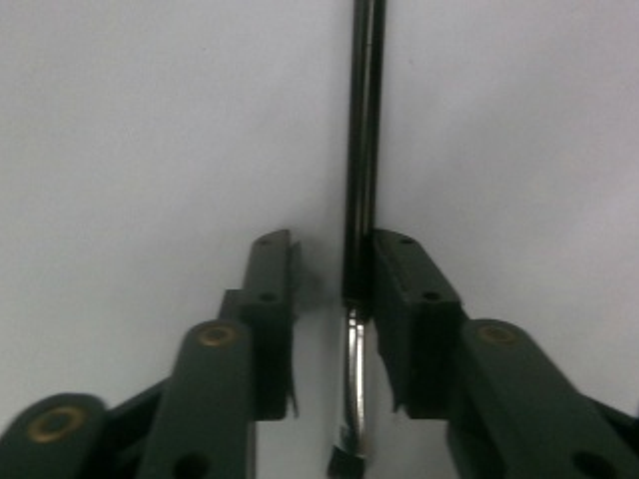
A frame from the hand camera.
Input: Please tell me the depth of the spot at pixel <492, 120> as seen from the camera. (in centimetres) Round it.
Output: The range from the camera to the spot at pixel <492, 120> is 11 centimetres.
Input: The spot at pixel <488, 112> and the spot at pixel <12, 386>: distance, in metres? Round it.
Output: The Euclidean distance from the spot at pixel <488, 112> to the spot at pixel <12, 386> measures 0.14 metres.
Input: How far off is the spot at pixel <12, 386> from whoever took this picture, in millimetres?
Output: The spot at pixel <12, 386> appears at a camera distance of 106 millimetres.
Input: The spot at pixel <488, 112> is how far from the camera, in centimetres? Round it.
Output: From the lens, the spot at pixel <488, 112> is about 11 centimetres away.
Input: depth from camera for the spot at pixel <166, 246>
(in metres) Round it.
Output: The camera sees the spot at pixel <166, 246> at a depth of 0.10 metres.
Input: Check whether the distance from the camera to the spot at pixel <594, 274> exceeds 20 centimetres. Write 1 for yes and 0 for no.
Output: 0
